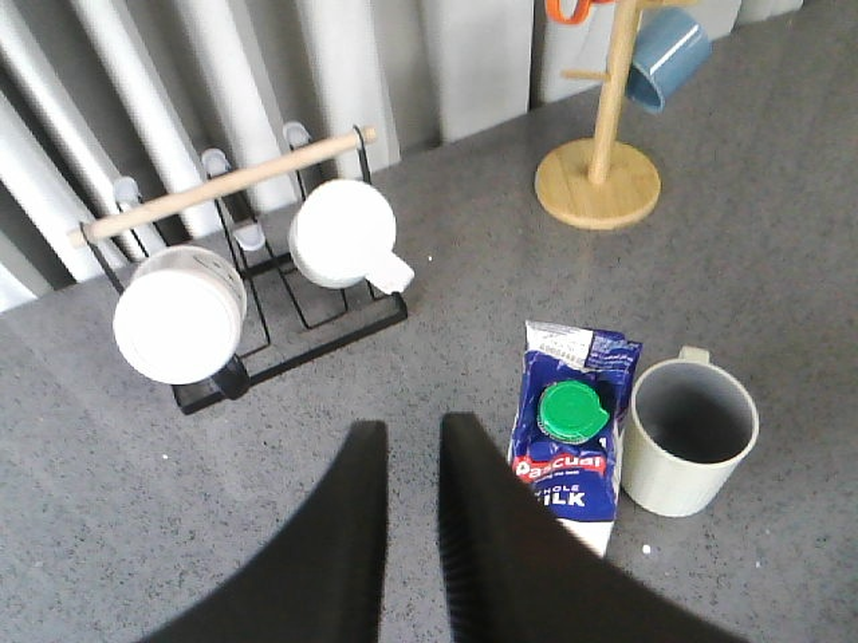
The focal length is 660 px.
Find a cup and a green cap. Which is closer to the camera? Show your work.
Cup: at (672, 462), depth ≈ 44.0 cm
Green cap: at (573, 415), depth ≈ 35.6 cm
Compare the depths: 35.6 < 44.0
Answer: green cap
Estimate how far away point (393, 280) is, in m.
0.54
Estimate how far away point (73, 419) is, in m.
0.60
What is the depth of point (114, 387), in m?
0.62
